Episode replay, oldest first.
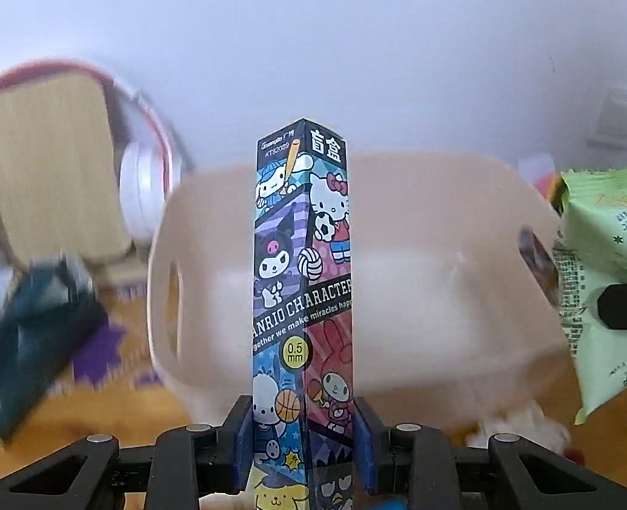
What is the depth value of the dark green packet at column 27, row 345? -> Roughly 31.7 cm.
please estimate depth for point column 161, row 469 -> Roughly 7.8 cm.
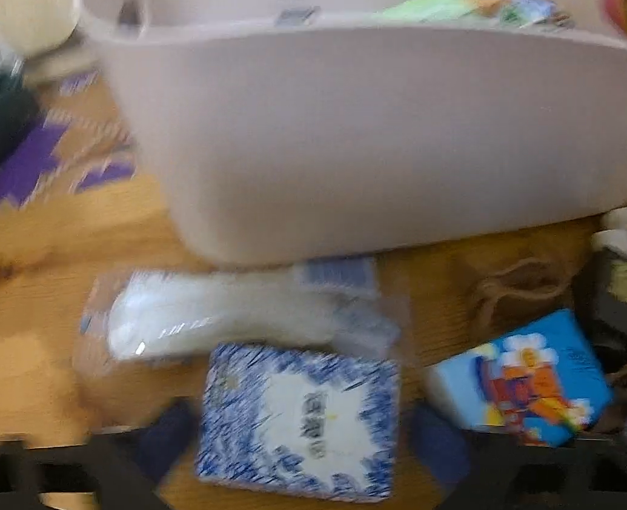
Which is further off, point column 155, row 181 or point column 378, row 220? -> Point column 155, row 181.
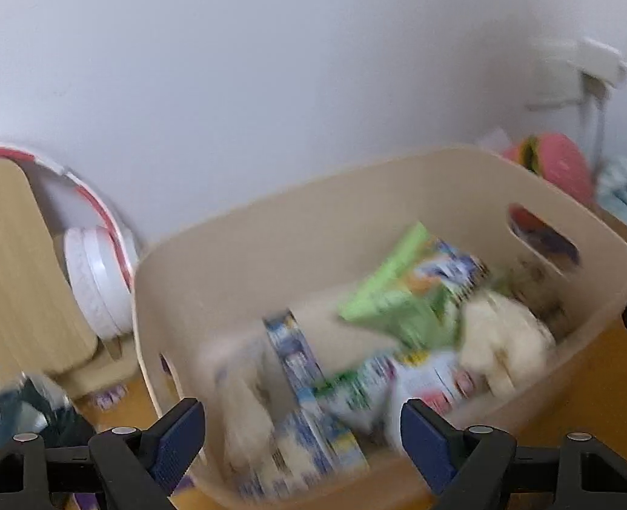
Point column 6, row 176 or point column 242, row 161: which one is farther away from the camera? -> Point column 242, row 161.
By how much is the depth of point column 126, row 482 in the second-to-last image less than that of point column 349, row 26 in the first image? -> 33.6 cm.
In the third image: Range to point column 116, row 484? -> Roughly 7.1 cm.
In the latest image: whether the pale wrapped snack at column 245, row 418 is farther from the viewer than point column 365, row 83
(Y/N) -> N.
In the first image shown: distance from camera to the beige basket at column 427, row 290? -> Roughly 40.5 cm.
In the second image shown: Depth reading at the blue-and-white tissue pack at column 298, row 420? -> Roughly 13.9 cm.
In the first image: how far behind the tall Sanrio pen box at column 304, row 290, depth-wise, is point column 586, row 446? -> Roughly 17.0 cm.
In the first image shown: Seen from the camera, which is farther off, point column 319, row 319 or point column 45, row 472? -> Point column 319, row 319.
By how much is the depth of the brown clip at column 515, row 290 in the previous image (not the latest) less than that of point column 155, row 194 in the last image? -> 18.8 cm.
